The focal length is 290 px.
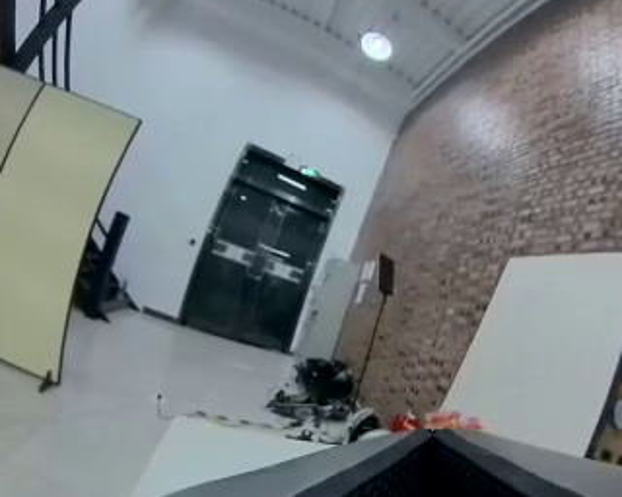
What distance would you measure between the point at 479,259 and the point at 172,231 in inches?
186.85

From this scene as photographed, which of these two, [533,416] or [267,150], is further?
[267,150]

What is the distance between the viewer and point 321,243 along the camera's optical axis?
5649mm

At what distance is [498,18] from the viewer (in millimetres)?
3168

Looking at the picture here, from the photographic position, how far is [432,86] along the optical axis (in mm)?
5071

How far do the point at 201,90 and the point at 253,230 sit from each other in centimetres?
267.4

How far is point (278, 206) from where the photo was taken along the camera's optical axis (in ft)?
18.278

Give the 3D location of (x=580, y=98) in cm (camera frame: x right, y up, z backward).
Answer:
(183.4, 123.4, -145.9)

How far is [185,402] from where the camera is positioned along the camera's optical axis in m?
2.319

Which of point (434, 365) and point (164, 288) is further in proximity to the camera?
point (164, 288)

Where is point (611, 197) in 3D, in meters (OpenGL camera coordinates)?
(1.545, 0.349, -1.025)

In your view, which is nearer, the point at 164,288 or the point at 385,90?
the point at 164,288

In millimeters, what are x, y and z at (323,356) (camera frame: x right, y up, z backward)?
(132, -1643, -4424)

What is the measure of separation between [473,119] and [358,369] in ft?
10.934

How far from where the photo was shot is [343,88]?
19.216ft

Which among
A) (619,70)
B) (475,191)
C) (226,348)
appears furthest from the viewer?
(226,348)

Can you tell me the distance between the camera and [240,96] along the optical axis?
542.1 centimetres

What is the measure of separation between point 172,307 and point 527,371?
5.190m

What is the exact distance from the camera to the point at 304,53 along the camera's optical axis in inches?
221.61

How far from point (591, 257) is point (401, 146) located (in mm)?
4764

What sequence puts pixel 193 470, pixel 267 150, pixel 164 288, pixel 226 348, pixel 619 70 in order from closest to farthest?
pixel 193 470 < pixel 619 70 < pixel 226 348 < pixel 164 288 < pixel 267 150

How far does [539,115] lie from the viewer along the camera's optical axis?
1.864 metres

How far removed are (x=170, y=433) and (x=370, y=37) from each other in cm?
546.9
